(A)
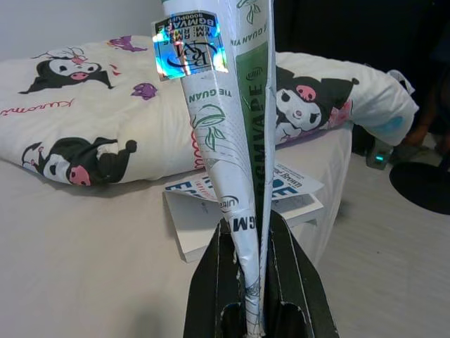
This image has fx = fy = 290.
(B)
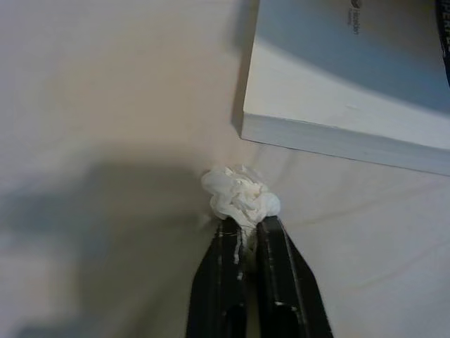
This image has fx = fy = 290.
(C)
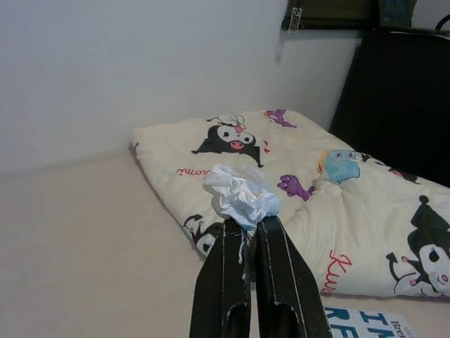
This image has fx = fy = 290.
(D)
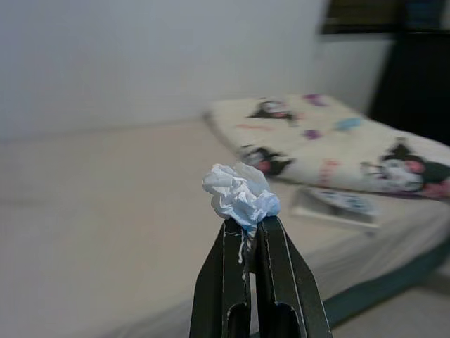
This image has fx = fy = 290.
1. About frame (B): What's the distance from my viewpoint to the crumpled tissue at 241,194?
9.2 cm or so.
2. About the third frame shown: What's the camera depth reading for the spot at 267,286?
Maybe 7.3 cm.
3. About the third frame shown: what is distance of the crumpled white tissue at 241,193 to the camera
9.9 cm, roughly.
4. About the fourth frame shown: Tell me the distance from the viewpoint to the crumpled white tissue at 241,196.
Around 9.7 cm.
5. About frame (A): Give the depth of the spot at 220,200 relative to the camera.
I'd estimate 7.4 cm.
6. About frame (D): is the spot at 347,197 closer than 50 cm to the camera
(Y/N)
N
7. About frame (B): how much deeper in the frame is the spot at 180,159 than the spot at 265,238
3.3 cm, approximately.
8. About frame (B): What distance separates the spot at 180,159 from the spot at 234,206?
Straight line: 3.6 cm.
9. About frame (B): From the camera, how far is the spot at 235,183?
Approximately 9.3 cm.
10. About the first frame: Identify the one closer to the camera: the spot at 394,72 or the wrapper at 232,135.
The wrapper at 232,135 is closest.
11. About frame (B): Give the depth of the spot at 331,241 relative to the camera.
That's 10.8 cm.
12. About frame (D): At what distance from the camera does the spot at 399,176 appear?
The camera is 79.2 cm from the spot at 399,176.
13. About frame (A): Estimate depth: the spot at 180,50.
It's roughly 8.5 cm from the lens.
